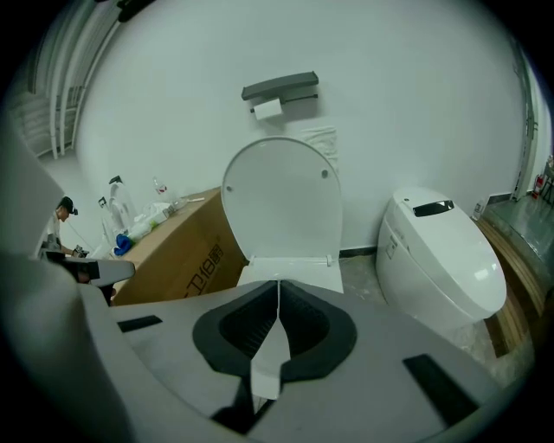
What's the range from the camera to the surface at 216,163?
Roughly 63.9 centimeters

What's the range from the camera to the surface at 333,194?
Roughly 32.8 centimeters

What's the range from the camera to the surface at 269,122?
Roughly 50.5 centimeters

What's the range from the camera to the surface at 228,131?
Roughly 54.0 centimeters

What's the range from the camera to the surface at 309,266?
Roughly 43.2 centimeters

What's the range from the camera to the surface at 302,201?
Roughly 35.6 centimeters

how far is it the surface at 344,227 to the surface at 333,194
Roughly 50.3 centimeters

Depth estimate for the surface at 344,227, please.
Roughly 74.7 centimeters

